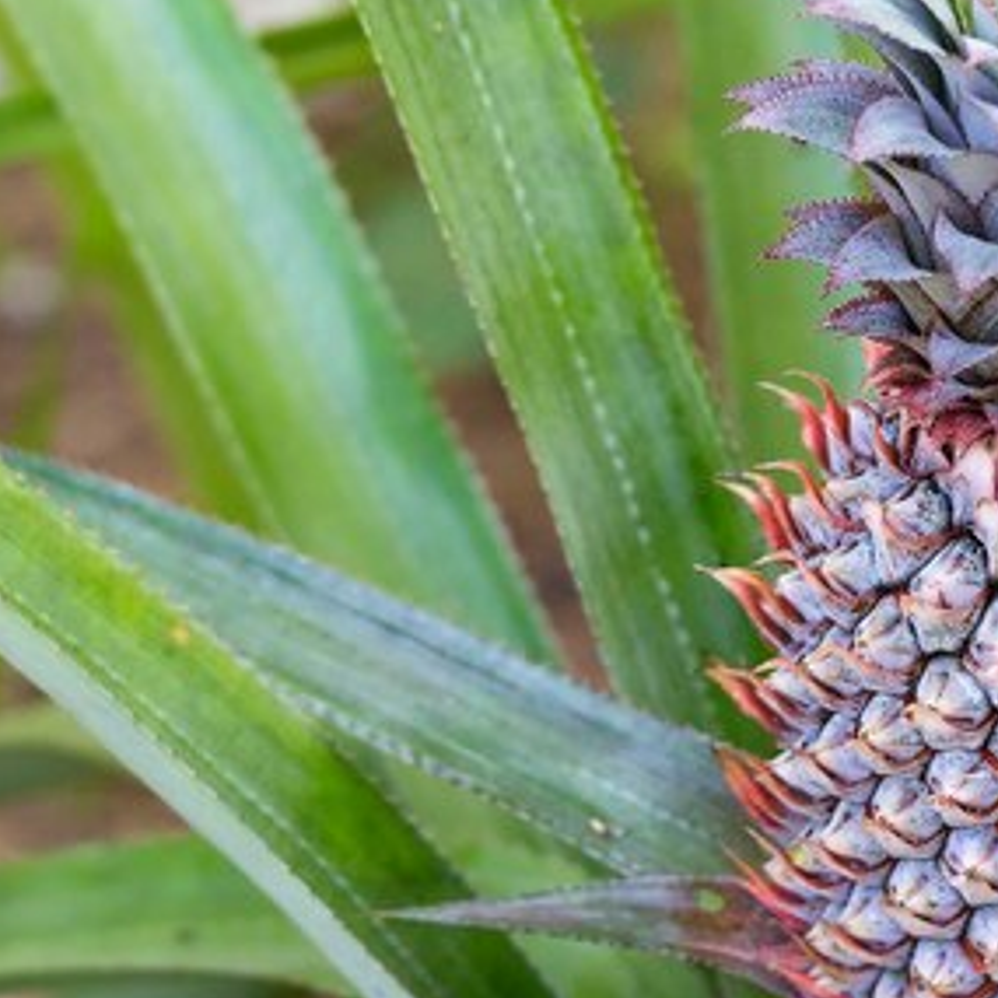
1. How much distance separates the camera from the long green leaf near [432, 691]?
Maybe 688mm.
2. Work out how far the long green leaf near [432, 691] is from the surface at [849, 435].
Somewhere around 79mm.
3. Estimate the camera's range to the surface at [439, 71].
It's about 725mm away.
